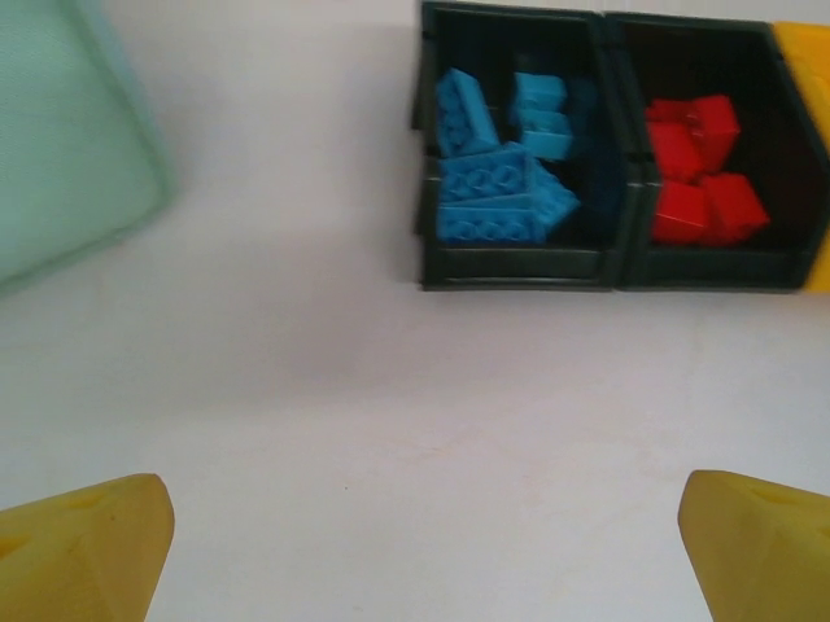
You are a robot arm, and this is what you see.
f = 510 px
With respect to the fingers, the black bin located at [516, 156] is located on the right.
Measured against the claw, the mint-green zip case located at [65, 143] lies left.
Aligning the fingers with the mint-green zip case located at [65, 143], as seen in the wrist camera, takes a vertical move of 39 mm up.
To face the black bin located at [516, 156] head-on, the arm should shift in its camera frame up.
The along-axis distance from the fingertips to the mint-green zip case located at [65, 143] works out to 185 mm.
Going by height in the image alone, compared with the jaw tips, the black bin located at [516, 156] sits higher.
